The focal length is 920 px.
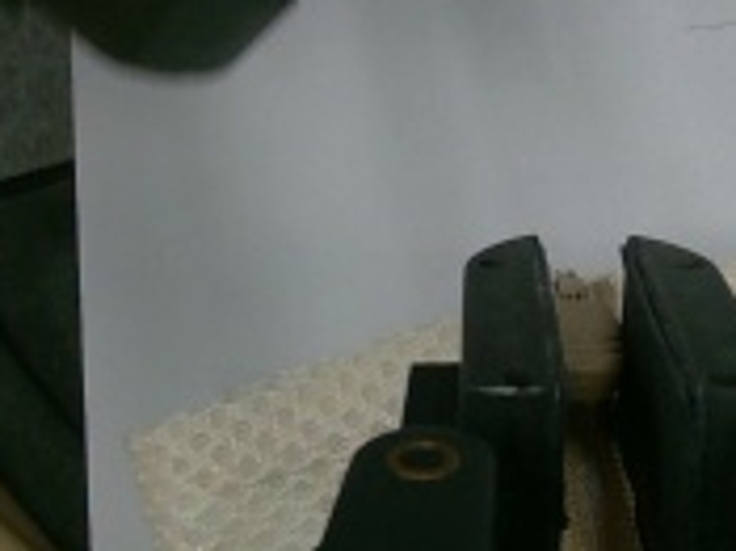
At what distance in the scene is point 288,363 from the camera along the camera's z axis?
15.0 cm

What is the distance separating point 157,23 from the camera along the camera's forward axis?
8.9 centimetres

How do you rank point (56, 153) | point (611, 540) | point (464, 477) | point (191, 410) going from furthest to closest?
point (56, 153) → point (191, 410) → point (611, 540) → point (464, 477)

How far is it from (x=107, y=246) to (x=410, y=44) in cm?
6.3

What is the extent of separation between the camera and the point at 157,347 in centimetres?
15.7

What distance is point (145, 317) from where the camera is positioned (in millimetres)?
159

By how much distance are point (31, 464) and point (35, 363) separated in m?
0.028

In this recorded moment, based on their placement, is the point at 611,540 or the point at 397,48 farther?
the point at 397,48

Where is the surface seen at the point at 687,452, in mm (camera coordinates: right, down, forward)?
(26, 14, 71)

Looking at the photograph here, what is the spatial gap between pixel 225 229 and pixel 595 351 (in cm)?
8.4

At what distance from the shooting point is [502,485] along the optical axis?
0.074 metres

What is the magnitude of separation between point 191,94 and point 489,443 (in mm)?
113

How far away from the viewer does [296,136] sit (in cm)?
16.2

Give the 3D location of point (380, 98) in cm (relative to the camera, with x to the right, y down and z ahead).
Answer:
(0.3, -3.1, 16.1)

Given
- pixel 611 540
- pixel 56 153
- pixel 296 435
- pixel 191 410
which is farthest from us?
pixel 56 153

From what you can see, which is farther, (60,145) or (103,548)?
(60,145)

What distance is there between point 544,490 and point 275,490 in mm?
59

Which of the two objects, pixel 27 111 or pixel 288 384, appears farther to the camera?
pixel 27 111

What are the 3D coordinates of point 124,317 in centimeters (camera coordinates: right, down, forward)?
(-4.0, 0.7, 16.0)

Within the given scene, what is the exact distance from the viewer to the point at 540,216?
0.486 ft

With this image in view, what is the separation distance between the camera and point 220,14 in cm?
9.0

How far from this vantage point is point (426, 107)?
0.158 meters

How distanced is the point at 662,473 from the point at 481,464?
20 mm
